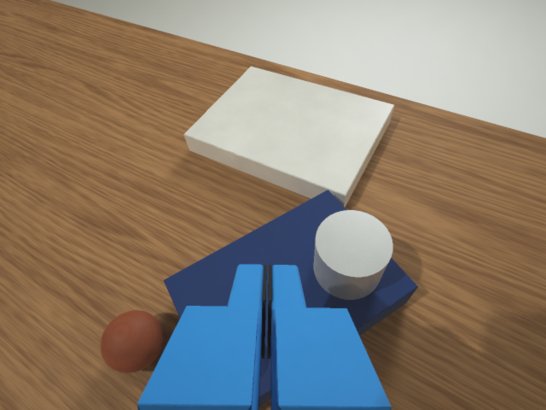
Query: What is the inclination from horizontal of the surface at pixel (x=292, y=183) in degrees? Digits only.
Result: 90
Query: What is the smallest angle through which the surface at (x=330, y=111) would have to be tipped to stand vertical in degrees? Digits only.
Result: 90
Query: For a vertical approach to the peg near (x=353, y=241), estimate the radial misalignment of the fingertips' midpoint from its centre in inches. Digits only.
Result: 2.6
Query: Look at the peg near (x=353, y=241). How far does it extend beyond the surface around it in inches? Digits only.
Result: 1.5
